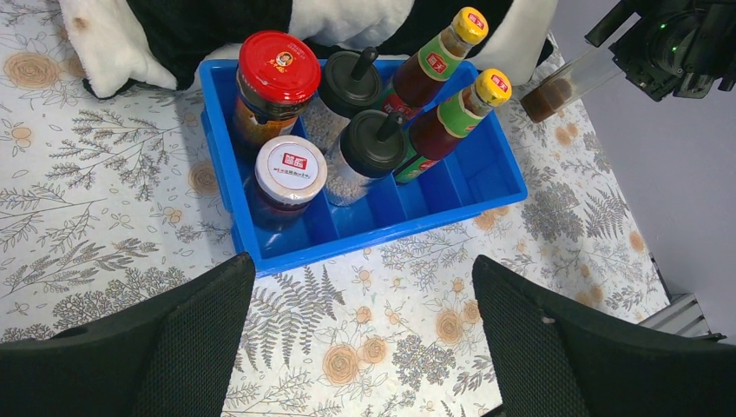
gripper has to go right for the blue tray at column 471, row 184? (yes/no)
Yes
Determine if the end effector, advanced 12 cm along its pointing direction, would still be short of the blue tray. (yes/no)
Yes
In which lateral direction, left or right, does the red-lidded jar at column 277, row 78 sit relative to the gripper?
left
How far in front of the end effector tip, along its axis, is the red-lidded jar at column 277, row 78, in centimetres?
18.6
